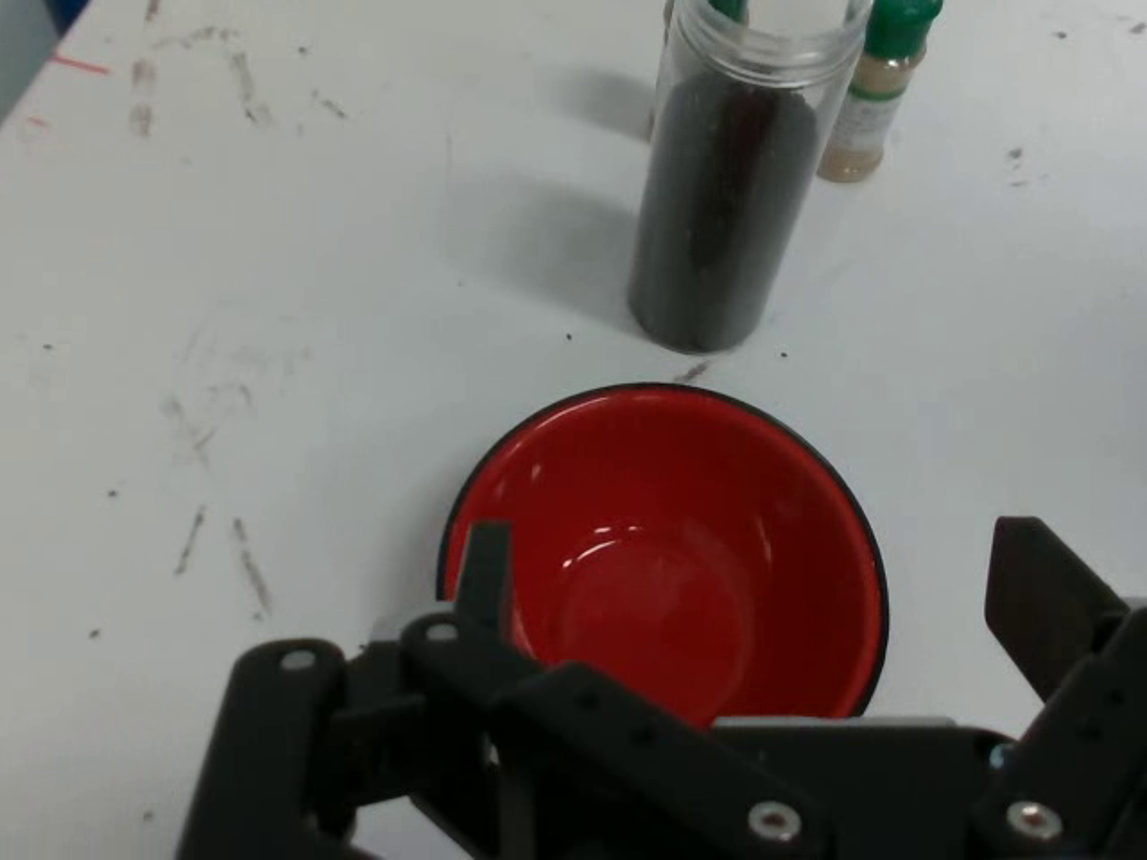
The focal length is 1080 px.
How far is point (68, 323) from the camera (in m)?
0.483
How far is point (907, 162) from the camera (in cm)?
55.0
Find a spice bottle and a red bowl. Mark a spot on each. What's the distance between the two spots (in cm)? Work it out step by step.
Spice bottle: pixel (873, 94), depth: about 49.3 cm
Red bowl: pixel (665, 547), depth: about 43.3 cm
Difference in the image plane: about 22.2 cm
Depth difference = 49.3 - 43.3 = 6.0 cm
Distance = sqrt(difference in the image plane^2 + depth difference^2) = sqrt(22.2^2 + 6.0^2) = 23.0 cm
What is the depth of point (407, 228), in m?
0.518
